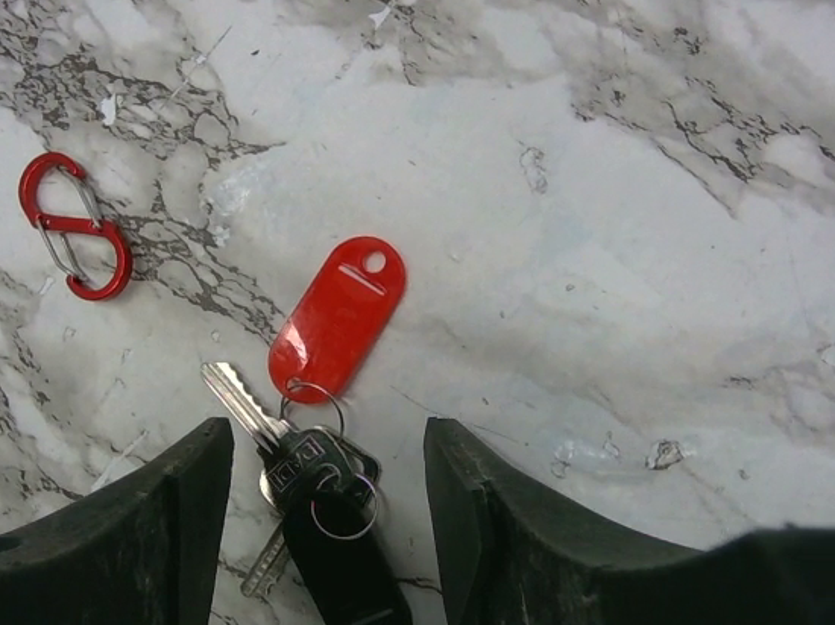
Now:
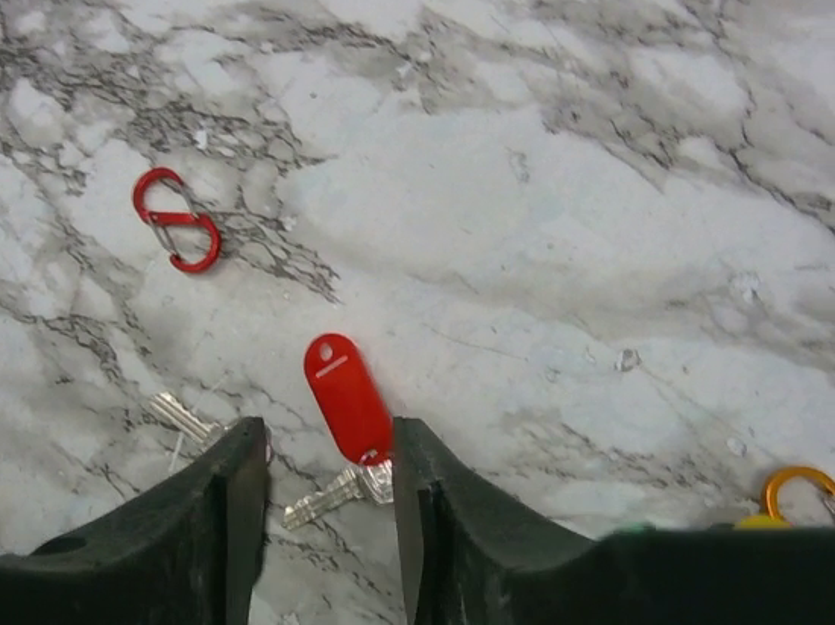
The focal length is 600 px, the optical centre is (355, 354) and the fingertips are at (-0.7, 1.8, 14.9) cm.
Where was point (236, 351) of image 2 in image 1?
[153, 405]
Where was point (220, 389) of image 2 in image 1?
[134, 453]
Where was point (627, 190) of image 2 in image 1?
[685, 211]
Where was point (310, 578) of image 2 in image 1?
out of view
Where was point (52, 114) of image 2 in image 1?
out of view
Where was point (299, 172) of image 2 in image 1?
[235, 163]
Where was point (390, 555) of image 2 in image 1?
out of view
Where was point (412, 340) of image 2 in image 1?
[376, 407]
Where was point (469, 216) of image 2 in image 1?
[461, 238]
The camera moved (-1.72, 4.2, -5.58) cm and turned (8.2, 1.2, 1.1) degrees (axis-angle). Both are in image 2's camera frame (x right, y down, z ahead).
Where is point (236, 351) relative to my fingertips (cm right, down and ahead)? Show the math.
In image 1: (153, 405)
Lens distortion: small
Without the rotation = (153, 405) rotated by (-8.2, -1.2, -1.1) degrees = (136, 498)
Disparity in y = 498 − 351 = 147 px
Pixels from centre = 498 − 354 = 144 px
Depth = (focal length × move down − pixels from centre × move ahead) ÷ disparity = (600 × 4.2 − 144 × (-5.58)) ÷ 147 = (2520 − (-803.52)) ÷ 147 = 3323.52 ÷ 147 = 22.6 cm
Right of the camera = (x − centre x) × depth ÷ focal length = (236 − 355) × 22.6 ÷ 600 = -4.5 cm
Down from the camera = (y − centre y) × depth ÷ focal length = (351 − 354) × 22.6 ÷ 600 = -0.1 cm
From the fingertips = (right, down, depth) − fingertips = (-4.5, -0.1, 22.6) − (-0.7, 1.8, 14.9) = (-3.8, -1.9, 7.7) cm
Would closing now pinch that exact spot? no
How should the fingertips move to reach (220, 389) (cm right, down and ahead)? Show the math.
In image 1: (134, 453)
Lens distortion: small
Without the rotation = (134, 453) rotated by (-8.2, -1.2, -1.1) degrees = (114, 550)
Disparity in y = 550 − 389 = 161 px
Pixels from centre = 550 − 354 = 196 px
Depth = (focal length × move down − pixels from centre × move ahead) ÷ disparity = (600 × 4.2 − 196 × (-5.58)) ÷ 161 = (2520 − (-1093.68)) ÷ 161 = 3613.68 ÷ 161 = 22.4 cm
Right of the camera = (x − centre x) × depth ÷ focal length = (220 − 355) × 22.4 ÷ 600 = -5.0 cm
Down from the camera = (y − centre y) × depth ÷ focal length = (389 − 354) × 22.4 ÷ 600 = 1.3 cm
From the fingertips = (right, down, depth) − fingertips = (-5.0, 1.3, 22.4) − (-0.7, 1.8, 14.9) = (-4.3, -0.5, 7.5) cm
Would closing now pinch that exact spot? no
